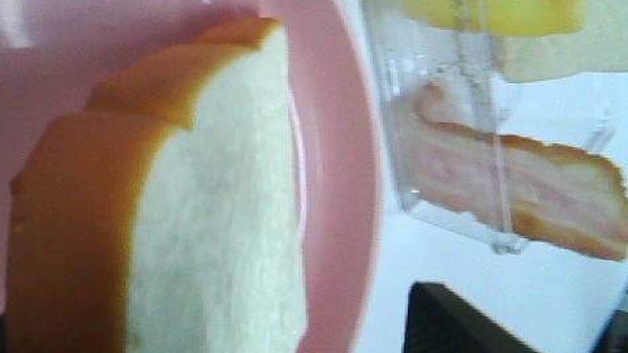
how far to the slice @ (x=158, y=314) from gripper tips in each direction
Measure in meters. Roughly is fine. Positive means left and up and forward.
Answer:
[0.01, 0.02, -0.02]
